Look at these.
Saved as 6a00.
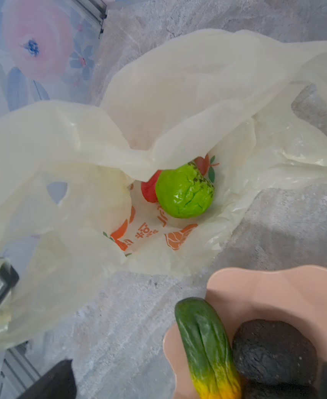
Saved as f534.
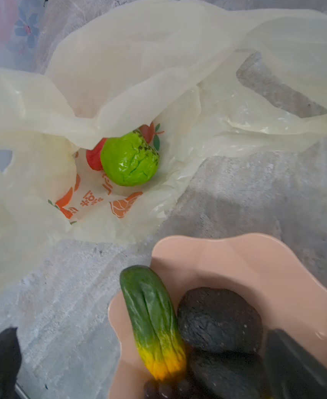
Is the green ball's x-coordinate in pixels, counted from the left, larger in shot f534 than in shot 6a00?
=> No
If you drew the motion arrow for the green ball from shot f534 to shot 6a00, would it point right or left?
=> Right
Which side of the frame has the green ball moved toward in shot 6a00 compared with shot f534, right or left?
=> Right
